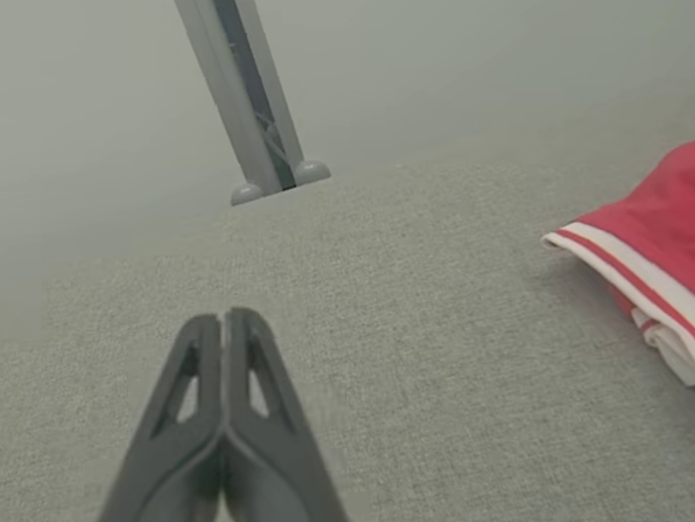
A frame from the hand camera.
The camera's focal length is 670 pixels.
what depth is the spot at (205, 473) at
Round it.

0.08 m

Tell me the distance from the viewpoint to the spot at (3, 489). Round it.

0.27 m

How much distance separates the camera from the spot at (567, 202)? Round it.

0.35 m

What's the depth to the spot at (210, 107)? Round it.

0.70 m

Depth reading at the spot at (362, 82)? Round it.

0.71 m

